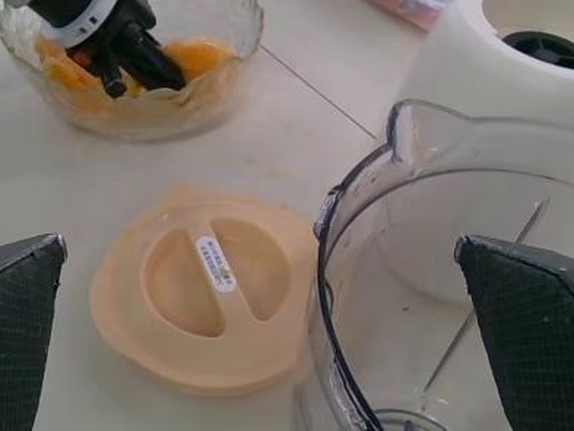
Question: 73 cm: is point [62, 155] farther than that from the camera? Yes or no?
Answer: No

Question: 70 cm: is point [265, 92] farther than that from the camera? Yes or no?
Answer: No

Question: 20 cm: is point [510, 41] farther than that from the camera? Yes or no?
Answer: Yes

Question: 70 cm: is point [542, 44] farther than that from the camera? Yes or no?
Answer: No

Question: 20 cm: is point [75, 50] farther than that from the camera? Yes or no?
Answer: Yes

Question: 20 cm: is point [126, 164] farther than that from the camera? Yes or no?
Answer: Yes

